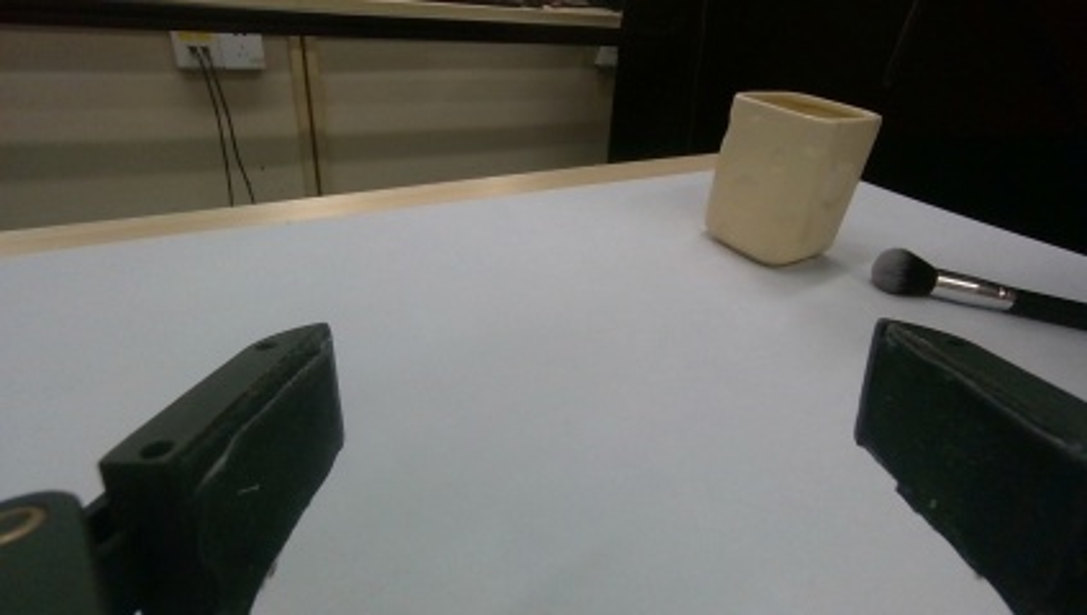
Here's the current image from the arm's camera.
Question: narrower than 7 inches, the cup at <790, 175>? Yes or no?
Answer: yes

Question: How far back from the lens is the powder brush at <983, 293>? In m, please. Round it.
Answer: 0.38 metres

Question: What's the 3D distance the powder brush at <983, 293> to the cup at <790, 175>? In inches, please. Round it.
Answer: 6 inches

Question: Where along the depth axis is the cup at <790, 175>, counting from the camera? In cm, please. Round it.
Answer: 37 centimetres

